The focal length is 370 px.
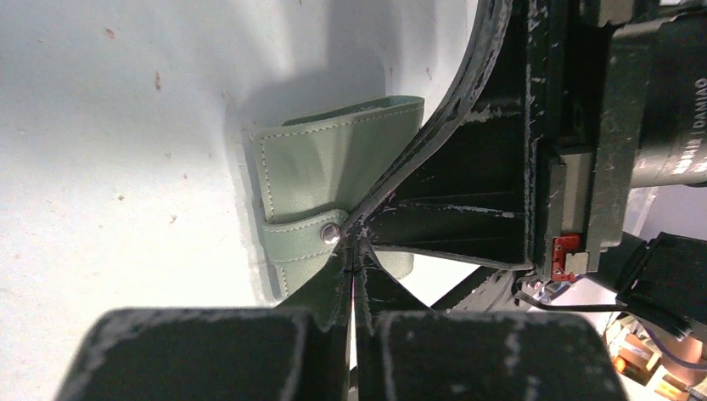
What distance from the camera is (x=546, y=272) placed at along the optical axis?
0.12m

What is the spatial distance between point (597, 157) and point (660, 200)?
0.66m

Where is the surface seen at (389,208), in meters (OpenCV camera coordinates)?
(0.015, 0.003, 0.152)

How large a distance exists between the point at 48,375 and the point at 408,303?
144mm

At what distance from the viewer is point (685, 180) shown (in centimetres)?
11.6

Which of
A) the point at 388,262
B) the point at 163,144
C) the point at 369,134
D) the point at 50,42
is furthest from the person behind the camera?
the point at 388,262

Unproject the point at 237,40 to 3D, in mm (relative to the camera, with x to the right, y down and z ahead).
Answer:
(-41, -56, 129)

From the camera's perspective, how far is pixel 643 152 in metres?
0.11

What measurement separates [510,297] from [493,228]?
0.886 feet

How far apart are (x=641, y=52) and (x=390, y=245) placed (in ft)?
0.35

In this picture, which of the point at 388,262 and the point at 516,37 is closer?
the point at 516,37

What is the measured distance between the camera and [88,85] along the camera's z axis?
0.11 m

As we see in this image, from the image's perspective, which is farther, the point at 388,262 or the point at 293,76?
the point at 388,262

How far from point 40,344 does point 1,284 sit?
0.093 feet

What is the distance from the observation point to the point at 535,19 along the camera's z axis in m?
0.10

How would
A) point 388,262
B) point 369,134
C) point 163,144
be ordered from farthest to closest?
point 388,262 → point 369,134 → point 163,144

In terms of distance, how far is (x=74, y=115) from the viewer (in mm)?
110

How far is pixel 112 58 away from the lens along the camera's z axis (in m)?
0.11

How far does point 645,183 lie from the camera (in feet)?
0.39

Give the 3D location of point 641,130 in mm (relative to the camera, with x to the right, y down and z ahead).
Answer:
(86, -21, 107)

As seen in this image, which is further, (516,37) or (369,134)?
(369,134)

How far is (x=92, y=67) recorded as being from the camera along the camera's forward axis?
0.11m

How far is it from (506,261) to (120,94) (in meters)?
0.15
